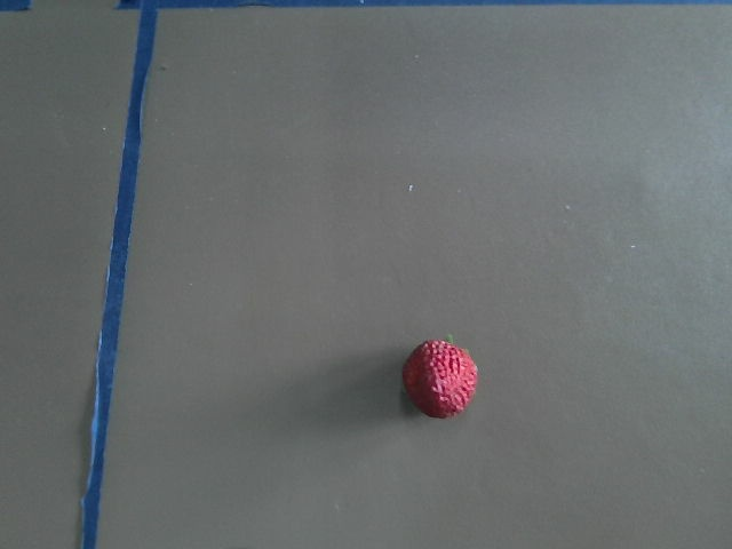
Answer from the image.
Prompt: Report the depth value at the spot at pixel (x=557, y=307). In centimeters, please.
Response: about 23.5 cm

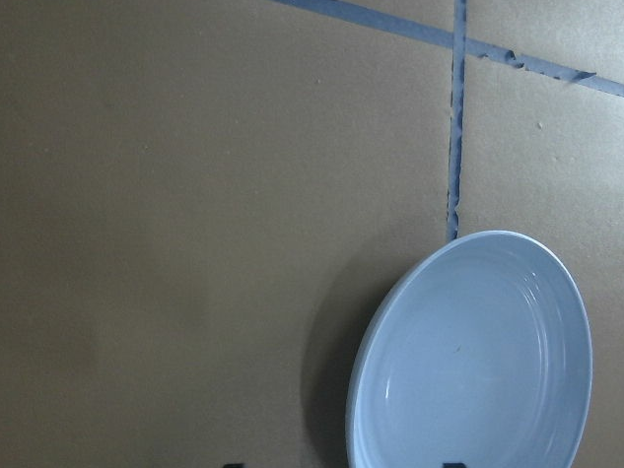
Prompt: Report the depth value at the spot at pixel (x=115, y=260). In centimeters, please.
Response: about 19.8 cm

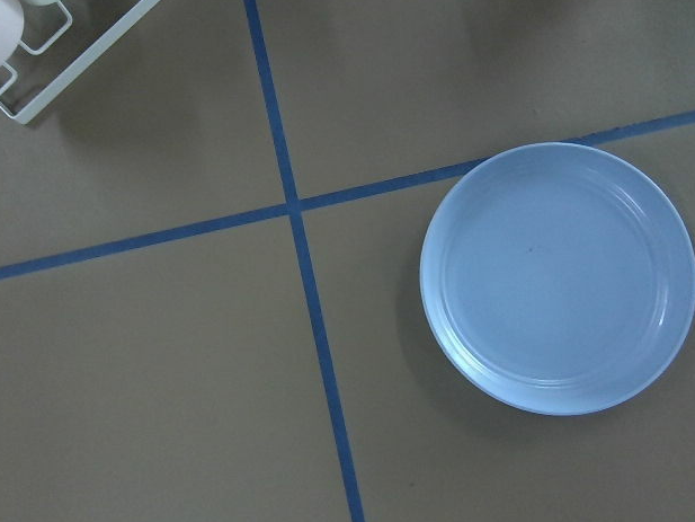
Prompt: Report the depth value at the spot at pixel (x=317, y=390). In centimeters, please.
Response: about 40.1 cm

